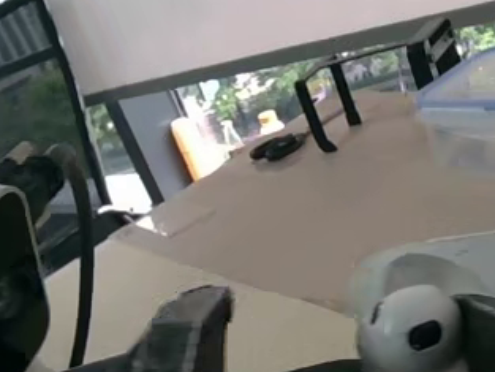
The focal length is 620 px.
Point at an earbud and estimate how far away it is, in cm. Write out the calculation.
Pixel: (410, 336)
Opposite edges: (359, 355), (460, 355)
Span in the image = 460 − 359 = 101 px
Actual span ≈ 1.5 cm
Depth = focal length × actual span ÷ span in the image = 620 × 1.5 ÷ 101 = 9.2 cm
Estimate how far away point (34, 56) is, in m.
1.278
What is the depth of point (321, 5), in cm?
92.3
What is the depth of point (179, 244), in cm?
58.8
